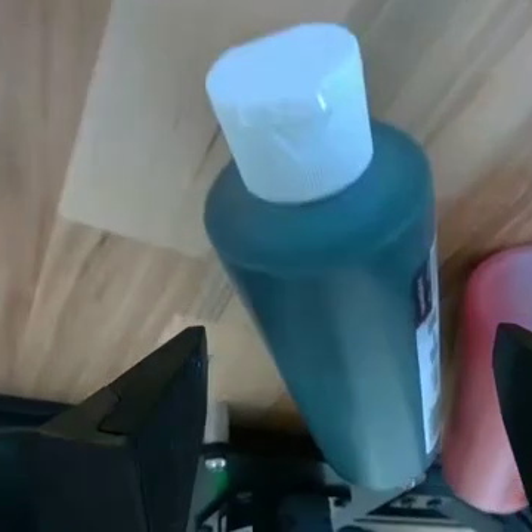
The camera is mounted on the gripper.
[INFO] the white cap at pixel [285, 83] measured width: 2.6 cm
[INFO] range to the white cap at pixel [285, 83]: 8.0 cm
